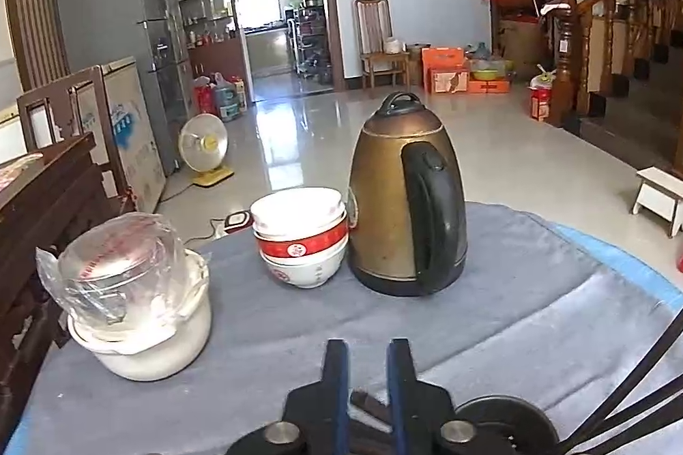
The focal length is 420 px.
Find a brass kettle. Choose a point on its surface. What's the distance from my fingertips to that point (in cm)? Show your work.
Where the fingertips would meet: at (361, 353), depth ≈ 13.1 cm
Brass kettle: at (407, 213), depth ≈ 46.4 cm
Forward = object depth − fingertip depth = 46.4 − 13.1 = 33.3 cm
Right of the fingertips ≈ 5.1 cm
Down from the fingertips ≈ -7.0 cm
Straight-line distance = √(forward² + right² + down²) = √(33.3² + 5.1² + (-7.0)²) = 34.4 cm
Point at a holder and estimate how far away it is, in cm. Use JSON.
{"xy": [503, 414], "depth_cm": 26.0}
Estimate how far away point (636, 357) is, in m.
0.381
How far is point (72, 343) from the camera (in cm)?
47.3
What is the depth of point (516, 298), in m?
0.494
